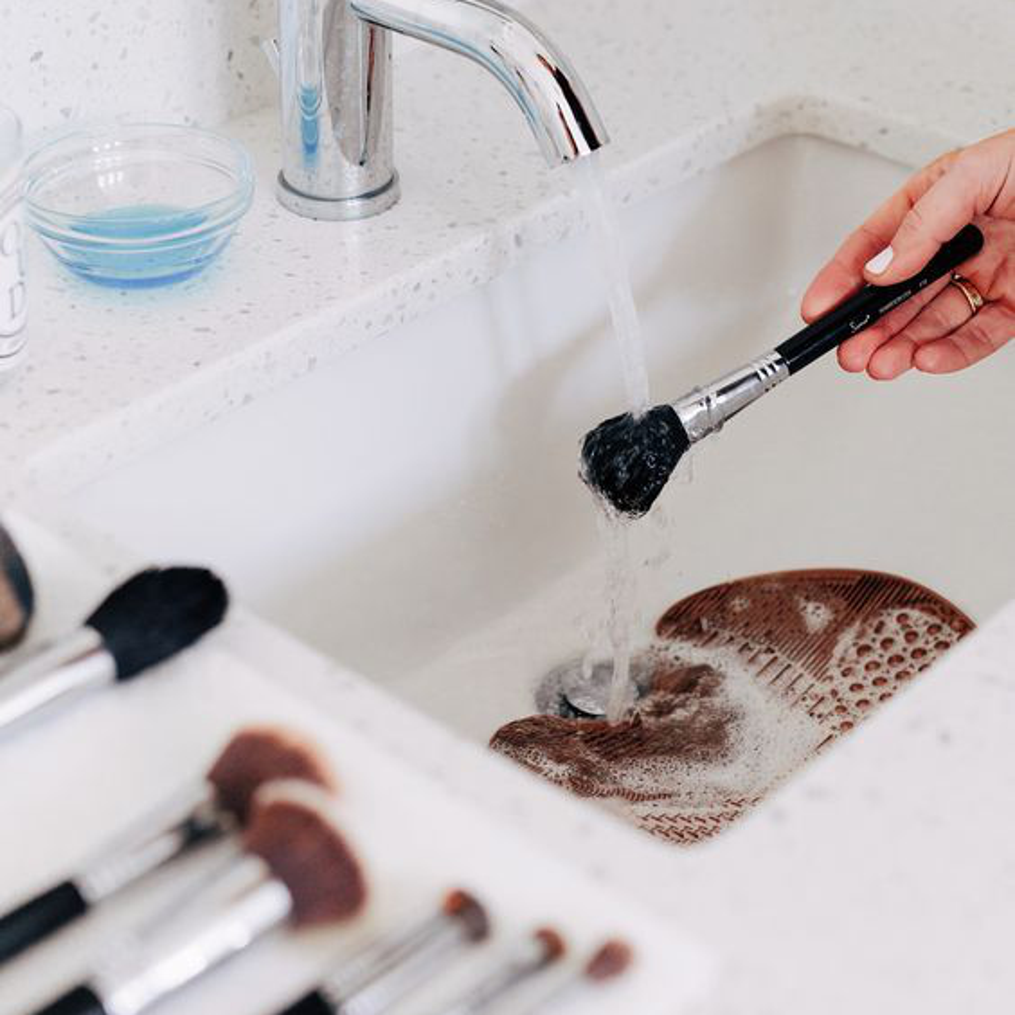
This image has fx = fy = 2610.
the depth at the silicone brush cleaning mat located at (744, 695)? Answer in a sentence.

The range from the camera to the silicone brush cleaning mat located at (744, 695) is 1.135 meters.

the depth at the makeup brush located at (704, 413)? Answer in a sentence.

The range from the camera to the makeup brush located at (704, 413) is 1.072 meters.

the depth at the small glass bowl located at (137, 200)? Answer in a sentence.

The range from the camera to the small glass bowl located at (137, 200) is 1.112 meters.

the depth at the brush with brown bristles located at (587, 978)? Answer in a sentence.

The range from the camera to the brush with brown bristles located at (587, 978) is 0.764 meters.

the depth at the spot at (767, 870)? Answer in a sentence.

The range from the camera to the spot at (767, 870) is 0.807 meters.

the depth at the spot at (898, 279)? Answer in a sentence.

The range from the camera to the spot at (898, 279) is 1.124 meters.

